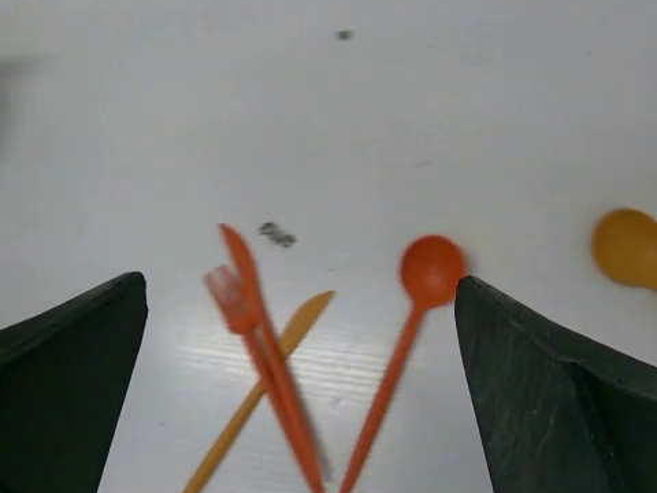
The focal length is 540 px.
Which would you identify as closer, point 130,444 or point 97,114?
point 130,444

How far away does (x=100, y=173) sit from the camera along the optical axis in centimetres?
44.5

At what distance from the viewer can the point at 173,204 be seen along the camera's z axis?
0.416m

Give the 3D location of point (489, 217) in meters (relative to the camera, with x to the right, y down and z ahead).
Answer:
(0.103, -0.019, 0.346)

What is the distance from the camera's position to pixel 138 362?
0.388m

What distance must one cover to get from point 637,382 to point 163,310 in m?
0.357

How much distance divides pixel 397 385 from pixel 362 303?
5.6cm

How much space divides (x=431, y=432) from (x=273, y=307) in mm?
129

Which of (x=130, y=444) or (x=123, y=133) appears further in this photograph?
(x=123, y=133)

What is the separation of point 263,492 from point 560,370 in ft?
0.973

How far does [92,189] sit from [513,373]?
0.416 meters

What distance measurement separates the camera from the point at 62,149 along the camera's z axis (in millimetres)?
465

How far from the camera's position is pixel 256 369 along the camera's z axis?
0.356 meters

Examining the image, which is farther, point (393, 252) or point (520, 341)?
point (393, 252)

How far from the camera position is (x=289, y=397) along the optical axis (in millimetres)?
343

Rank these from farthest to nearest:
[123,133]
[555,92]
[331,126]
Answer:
1. [123,133]
2. [331,126]
3. [555,92]

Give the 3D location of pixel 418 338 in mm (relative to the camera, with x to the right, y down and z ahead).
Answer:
(55, 57, 338)

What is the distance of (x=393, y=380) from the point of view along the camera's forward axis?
33.3 cm

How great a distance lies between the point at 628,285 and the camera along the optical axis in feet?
1.025

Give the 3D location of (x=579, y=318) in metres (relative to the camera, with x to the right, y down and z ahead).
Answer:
(0.146, 0.042, 0.316)

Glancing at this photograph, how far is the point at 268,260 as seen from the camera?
38.1cm

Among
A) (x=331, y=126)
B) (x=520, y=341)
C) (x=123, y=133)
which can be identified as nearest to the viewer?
(x=520, y=341)

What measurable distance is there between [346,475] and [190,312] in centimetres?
15.4
